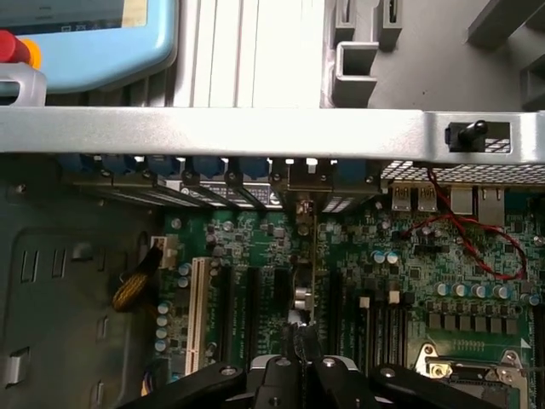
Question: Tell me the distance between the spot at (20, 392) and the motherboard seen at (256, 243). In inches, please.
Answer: 6.2 in.

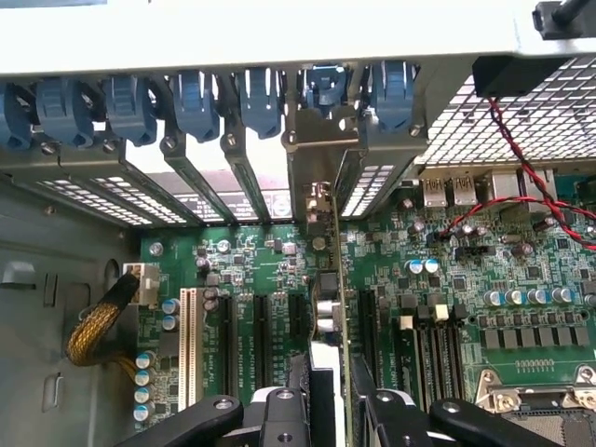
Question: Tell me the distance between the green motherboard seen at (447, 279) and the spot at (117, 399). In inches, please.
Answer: 7.9 in.

